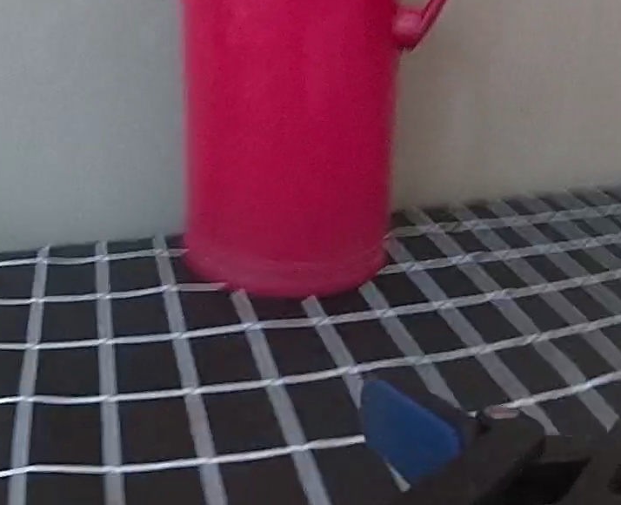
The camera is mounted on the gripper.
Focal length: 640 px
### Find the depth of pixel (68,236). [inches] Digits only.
17.4

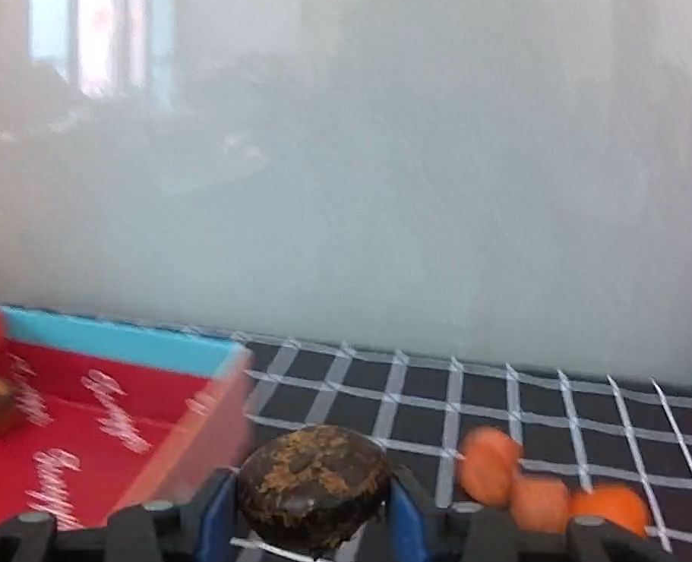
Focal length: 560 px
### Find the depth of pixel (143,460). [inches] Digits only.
10.5

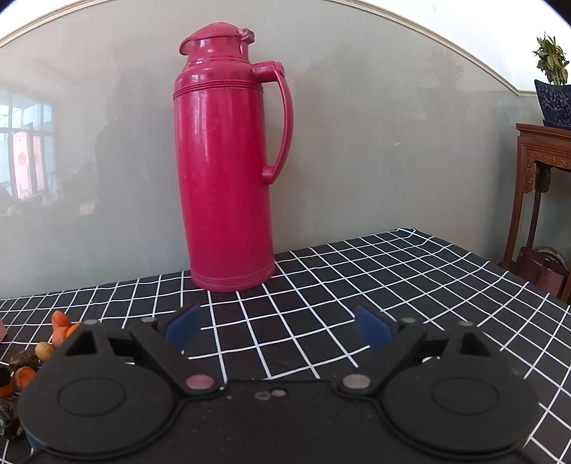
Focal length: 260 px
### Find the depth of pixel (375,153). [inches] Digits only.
20.3

